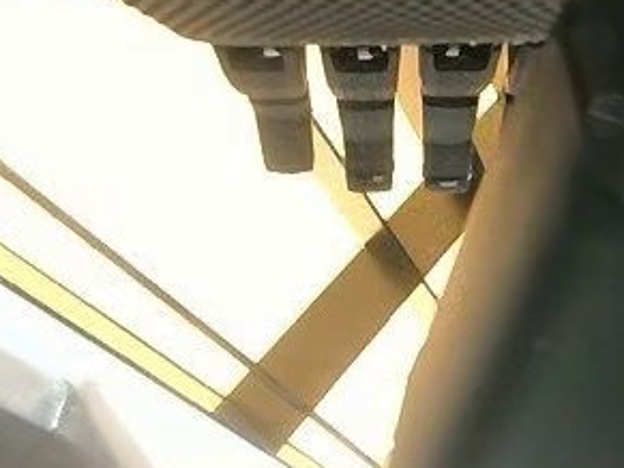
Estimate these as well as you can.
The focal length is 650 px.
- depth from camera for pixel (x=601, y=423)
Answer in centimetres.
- 6.0 centimetres
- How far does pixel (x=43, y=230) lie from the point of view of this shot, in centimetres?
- 59.5 centimetres
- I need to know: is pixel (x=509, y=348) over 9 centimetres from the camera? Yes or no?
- no
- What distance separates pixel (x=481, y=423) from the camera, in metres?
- 0.064 metres
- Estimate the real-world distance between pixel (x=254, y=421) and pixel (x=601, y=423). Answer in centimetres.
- 78.4 centimetres
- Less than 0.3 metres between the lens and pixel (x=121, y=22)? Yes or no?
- no
